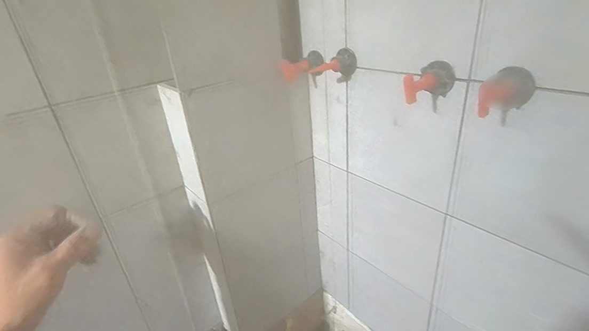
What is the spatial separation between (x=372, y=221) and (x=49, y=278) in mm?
383

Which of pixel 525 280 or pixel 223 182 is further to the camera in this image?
pixel 223 182

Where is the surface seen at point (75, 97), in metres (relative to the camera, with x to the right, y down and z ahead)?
(-0.244, -0.076, 0.358)

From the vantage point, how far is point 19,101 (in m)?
0.329

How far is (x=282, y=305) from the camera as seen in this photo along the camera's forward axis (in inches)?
23.39

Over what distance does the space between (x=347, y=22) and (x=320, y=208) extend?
11.87 inches

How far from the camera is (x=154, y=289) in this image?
0.500m

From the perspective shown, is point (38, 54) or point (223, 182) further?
point (223, 182)

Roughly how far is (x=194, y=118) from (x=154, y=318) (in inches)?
13.62

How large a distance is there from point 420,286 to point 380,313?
13.5 cm

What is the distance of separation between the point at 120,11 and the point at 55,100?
0.121 m

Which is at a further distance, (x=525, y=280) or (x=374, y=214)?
(x=374, y=214)

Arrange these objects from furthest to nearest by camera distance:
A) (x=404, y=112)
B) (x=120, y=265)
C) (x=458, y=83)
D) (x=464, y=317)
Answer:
(x=120, y=265)
(x=464, y=317)
(x=404, y=112)
(x=458, y=83)

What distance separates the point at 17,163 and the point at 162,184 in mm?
158

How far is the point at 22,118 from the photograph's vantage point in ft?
1.099

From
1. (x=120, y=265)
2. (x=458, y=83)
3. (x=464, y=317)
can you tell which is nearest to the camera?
(x=458, y=83)

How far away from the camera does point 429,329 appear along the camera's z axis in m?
0.456

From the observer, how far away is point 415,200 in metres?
0.397

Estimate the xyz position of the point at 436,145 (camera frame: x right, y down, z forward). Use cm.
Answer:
(15.2, -2.1, 34.5)

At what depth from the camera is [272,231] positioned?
20.73 inches

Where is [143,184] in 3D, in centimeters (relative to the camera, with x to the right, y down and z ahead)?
(-20.5, 2.6, 43.8)

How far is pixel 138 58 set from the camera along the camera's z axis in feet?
1.252

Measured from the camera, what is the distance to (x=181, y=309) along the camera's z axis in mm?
541
